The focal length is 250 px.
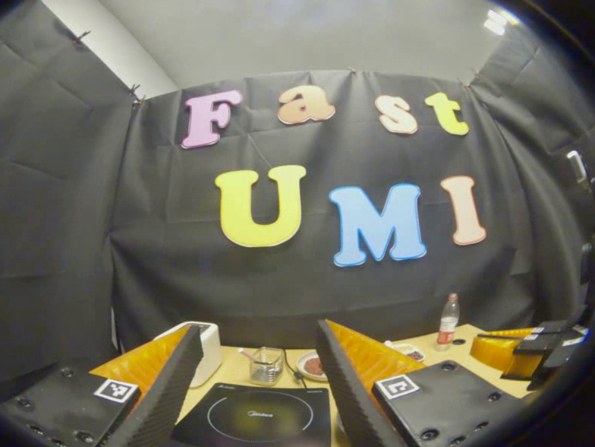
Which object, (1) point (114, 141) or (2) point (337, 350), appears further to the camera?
(1) point (114, 141)

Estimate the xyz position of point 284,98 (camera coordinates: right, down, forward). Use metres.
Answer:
(-0.038, -0.681, 1.032)

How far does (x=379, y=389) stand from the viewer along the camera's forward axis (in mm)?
69

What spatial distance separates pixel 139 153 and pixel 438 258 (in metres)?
1.479

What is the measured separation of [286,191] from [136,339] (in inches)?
40.05

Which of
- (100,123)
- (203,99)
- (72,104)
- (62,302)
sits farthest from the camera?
(203,99)

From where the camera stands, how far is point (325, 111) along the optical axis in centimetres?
102.9

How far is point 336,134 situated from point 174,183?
0.755 metres

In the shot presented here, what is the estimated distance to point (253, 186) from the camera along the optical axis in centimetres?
95.2

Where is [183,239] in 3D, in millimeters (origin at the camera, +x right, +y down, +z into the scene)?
(-459, 77, 903)

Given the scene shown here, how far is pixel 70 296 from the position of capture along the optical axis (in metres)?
0.547

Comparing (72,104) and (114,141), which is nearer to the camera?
(72,104)

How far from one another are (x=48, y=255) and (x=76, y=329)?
33.3cm

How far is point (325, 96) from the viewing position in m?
1.042

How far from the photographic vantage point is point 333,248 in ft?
2.980

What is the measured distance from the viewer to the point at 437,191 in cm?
94.2

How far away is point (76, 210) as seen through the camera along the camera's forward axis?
0.645 meters

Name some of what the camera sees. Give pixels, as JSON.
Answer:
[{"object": "black glass induction cooktop", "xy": [257, 430]}]
